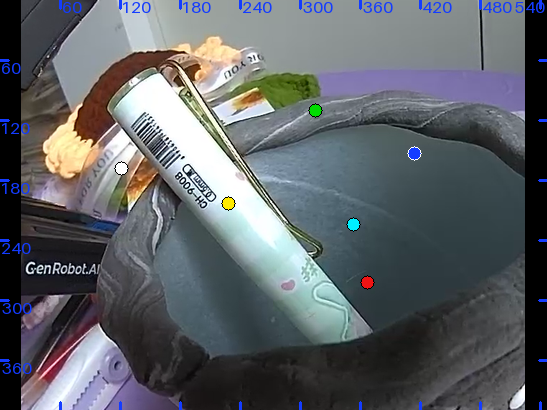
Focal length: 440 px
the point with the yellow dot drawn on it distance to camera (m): 0.070
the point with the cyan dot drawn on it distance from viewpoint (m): 0.090
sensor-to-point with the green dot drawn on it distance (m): 0.089
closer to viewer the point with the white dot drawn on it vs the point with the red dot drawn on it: point with the red dot drawn on it
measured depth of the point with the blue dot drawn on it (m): 0.083
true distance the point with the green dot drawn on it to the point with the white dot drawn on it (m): 0.227
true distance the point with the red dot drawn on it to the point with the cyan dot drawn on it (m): 0.012
